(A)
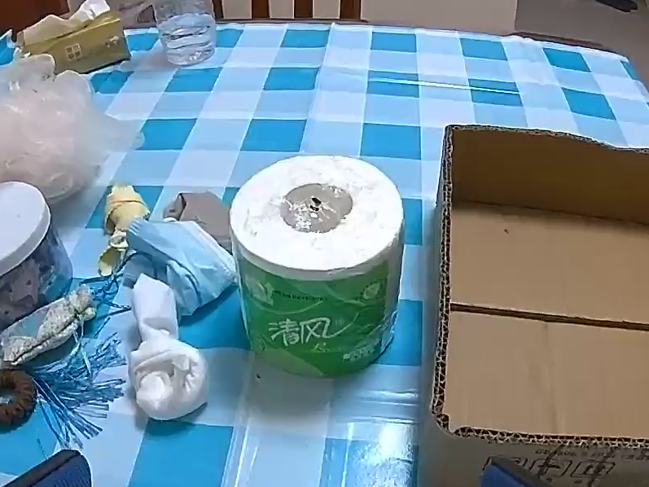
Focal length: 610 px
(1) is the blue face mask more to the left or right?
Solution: left
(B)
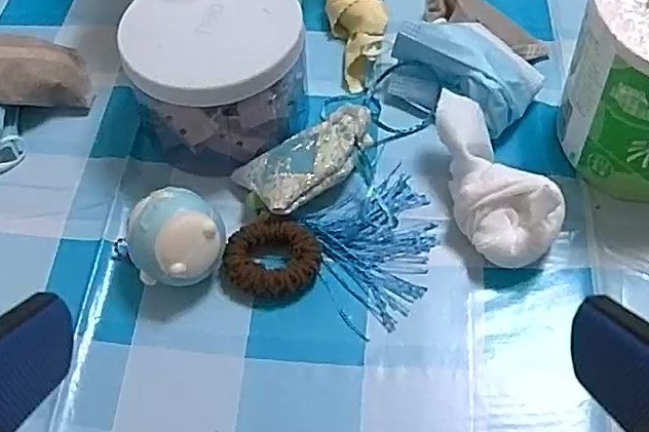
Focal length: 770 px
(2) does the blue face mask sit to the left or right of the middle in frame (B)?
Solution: right
